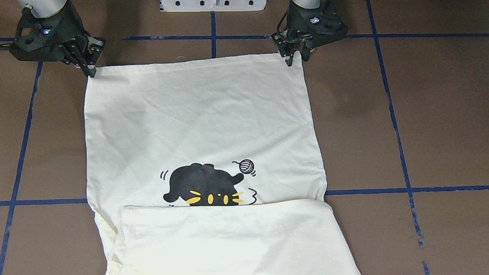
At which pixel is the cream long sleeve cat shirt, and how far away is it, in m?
(220, 233), 0.799 m
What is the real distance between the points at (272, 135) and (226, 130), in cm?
9.9
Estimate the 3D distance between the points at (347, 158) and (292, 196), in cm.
15.2
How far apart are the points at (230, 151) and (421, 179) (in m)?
0.410
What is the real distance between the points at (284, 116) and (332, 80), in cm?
15.6
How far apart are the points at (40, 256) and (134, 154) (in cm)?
25.6
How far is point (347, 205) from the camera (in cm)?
84.1
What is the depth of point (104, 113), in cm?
89.4
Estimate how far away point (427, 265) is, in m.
0.795
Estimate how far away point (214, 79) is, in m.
0.945
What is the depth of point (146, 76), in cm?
93.3
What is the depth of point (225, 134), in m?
0.890
